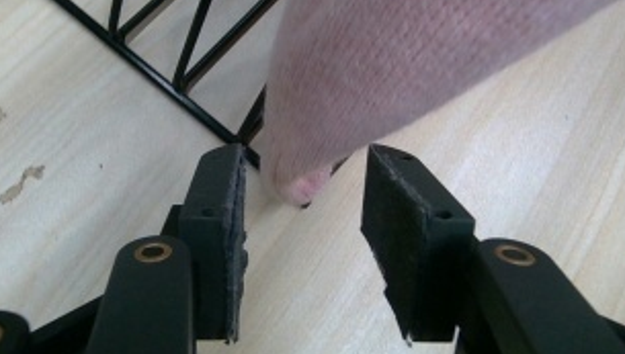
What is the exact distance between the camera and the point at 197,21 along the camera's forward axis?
0.458 feet

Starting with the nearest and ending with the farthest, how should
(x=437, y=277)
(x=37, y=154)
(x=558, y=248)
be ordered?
1. (x=437, y=277)
2. (x=37, y=154)
3. (x=558, y=248)

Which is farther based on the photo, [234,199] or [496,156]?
[496,156]

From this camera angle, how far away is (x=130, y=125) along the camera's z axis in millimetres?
162

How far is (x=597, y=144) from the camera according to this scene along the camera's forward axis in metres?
0.201

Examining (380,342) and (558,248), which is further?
(558,248)

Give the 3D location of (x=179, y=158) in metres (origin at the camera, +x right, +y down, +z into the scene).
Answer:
(-0.050, -0.007, 0.163)

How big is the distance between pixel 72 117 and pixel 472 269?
147mm

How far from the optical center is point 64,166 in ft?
0.504

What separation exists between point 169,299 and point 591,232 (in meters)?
0.186

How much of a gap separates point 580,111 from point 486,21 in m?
0.162

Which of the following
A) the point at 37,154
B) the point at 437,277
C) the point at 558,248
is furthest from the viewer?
the point at 558,248

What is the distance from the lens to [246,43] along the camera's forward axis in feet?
0.585

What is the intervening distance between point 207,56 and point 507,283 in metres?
0.139

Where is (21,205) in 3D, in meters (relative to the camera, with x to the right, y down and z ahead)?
(-0.103, 0.010, 0.148)

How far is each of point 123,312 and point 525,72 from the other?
19.7cm

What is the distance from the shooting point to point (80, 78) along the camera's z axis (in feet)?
0.529

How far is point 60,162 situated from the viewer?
154mm

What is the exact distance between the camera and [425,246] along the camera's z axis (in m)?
0.078

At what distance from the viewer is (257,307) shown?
159mm

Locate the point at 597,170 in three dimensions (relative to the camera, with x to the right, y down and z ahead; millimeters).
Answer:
(118, -3, 198)

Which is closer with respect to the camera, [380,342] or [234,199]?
[234,199]
